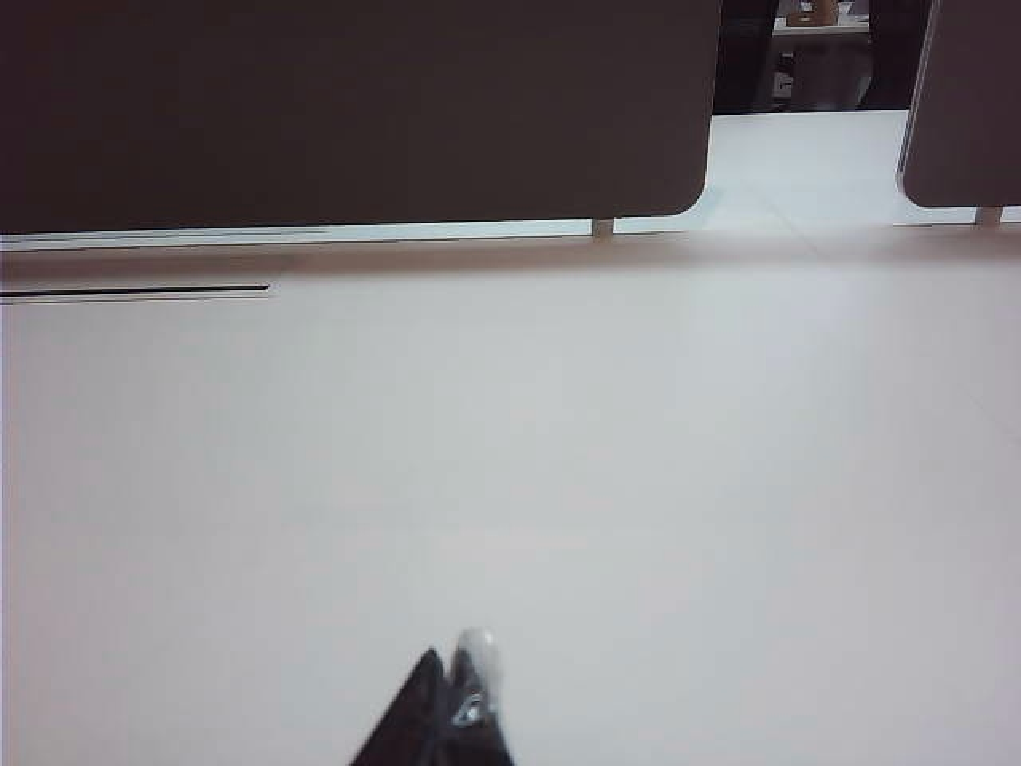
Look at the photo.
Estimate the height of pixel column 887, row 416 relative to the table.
around 0 millimetres
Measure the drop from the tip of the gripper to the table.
around 161 millimetres
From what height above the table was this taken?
around 239 millimetres
